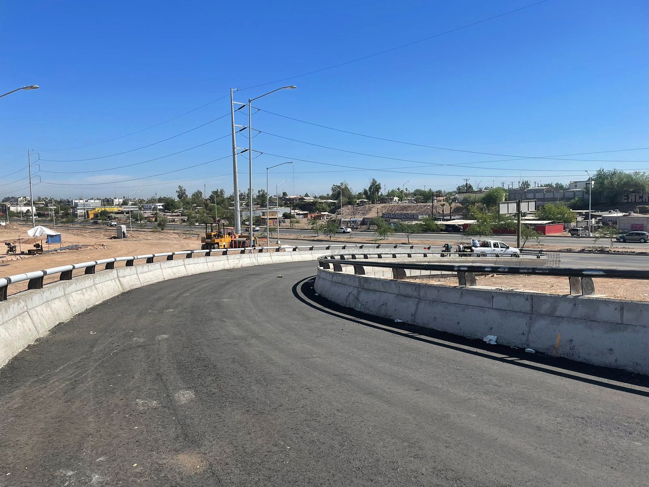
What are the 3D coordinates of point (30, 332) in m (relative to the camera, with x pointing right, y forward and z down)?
(-5.34, 8.76, 1.62)

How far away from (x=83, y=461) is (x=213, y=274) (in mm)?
19797

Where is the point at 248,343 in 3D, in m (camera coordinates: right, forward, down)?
(-1.37, 8.70, 1.80)

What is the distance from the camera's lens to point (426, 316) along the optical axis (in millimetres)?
10070

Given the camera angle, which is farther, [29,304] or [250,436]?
[29,304]

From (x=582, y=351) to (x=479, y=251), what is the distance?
31443 millimetres

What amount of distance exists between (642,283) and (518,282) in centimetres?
542

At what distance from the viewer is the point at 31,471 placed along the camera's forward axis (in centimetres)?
425

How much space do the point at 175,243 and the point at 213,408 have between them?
67.1 meters

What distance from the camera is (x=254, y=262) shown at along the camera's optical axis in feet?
105

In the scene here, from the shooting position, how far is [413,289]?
10.6m

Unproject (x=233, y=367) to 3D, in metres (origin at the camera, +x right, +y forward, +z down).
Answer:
(-1.36, 7.20, 1.85)

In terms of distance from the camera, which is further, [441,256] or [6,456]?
[441,256]

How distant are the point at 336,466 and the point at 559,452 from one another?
82.7 inches

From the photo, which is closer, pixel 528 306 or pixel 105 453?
pixel 105 453

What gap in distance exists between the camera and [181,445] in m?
4.71

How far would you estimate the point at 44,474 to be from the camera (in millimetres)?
4203

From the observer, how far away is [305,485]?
4004 mm

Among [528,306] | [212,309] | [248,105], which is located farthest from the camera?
[248,105]

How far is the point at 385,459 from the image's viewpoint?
439cm

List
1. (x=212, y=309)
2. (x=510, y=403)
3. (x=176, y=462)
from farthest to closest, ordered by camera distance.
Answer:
(x=212, y=309) > (x=510, y=403) > (x=176, y=462)

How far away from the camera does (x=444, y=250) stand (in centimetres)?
4206

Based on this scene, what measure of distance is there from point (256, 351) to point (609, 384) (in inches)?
205
